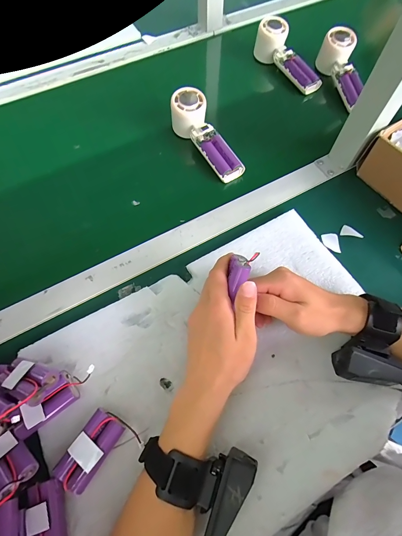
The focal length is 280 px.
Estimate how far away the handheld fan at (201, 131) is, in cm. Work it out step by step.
Edges: (176, 90), (228, 183)
Real size ≈ 17.2 cm
Size in the image = √((228 - 176)² + (183 - 90)²) = 107 px
Depth = focal length × real size / size in the image = 280 × 17.2 / 107 = 45.0 cm
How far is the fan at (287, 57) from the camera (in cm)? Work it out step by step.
Edges: (262, 19), (307, 95)
Real size ≈ 16.8 cm
Size in the image = √((307 - 262)² + (95 - 19)²) = 88 px
Depth = focal length × real size / size in the image = 280 × 16.8 / 88 = 53.5 cm
